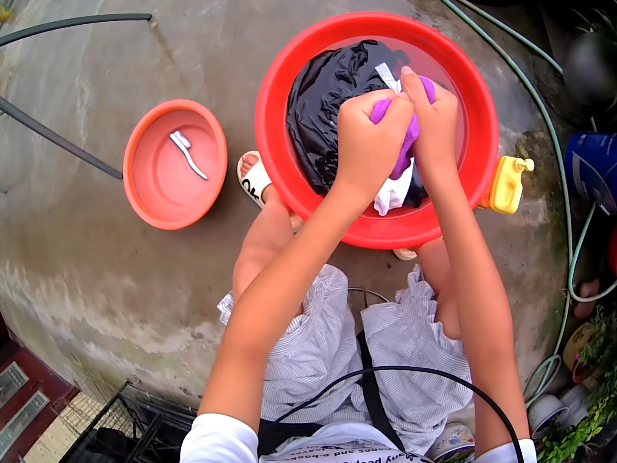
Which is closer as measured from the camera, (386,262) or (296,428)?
(296,428)

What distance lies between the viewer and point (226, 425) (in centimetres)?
19.6

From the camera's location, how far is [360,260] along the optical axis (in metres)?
0.781

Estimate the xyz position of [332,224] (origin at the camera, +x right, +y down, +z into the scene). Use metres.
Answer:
(0.021, -0.006, 0.232)

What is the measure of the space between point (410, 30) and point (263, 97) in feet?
1.357

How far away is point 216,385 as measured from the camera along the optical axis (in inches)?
9.25

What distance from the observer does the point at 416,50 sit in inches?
23.08

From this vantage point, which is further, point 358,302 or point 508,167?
point 358,302

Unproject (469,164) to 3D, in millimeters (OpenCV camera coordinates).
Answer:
(416, -175, 585)

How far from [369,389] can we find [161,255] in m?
0.826

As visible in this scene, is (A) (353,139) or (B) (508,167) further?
(B) (508,167)

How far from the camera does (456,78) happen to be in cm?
53.4

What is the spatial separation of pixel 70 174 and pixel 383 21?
140.9cm

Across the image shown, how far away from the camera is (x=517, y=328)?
76.3 cm

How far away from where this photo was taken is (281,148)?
633 mm

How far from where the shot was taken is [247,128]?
0.749 meters

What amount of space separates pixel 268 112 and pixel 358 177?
0.451 m

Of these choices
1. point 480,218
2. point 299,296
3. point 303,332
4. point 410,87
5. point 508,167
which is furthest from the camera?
point 480,218

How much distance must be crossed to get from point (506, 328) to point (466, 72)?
2.005ft

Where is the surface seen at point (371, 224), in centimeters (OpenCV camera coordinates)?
(17.4, -2.0, 72.8)

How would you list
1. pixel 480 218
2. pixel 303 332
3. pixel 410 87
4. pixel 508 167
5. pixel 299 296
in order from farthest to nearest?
pixel 480 218
pixel 508 167
pixel 303 332
pixel 299 296
pixel 410 87

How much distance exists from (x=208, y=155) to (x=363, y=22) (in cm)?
57.9

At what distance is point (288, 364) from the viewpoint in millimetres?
347
